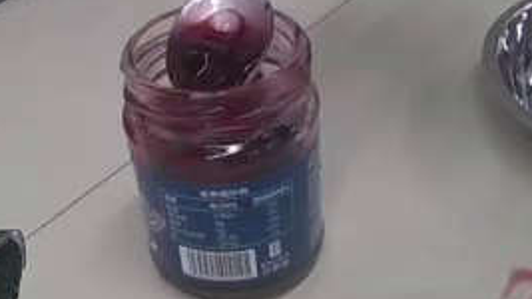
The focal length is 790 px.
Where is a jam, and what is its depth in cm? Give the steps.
Pixel: (226, 162)
Edge pixels: (134, 161), (317, 152)
Size in the image = √((317 - 134)² + (161 - 152)²) = 183 px
Actual size ≈ 5.2 cm
Distance = focal length · actual size / size in the image = 790 · 5.2 / 183 = 22.4 cm
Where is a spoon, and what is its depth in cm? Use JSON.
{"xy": [222, 30], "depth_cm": 20.9}
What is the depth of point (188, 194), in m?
0.218
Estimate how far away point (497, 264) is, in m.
0.252
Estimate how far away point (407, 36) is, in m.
0.363
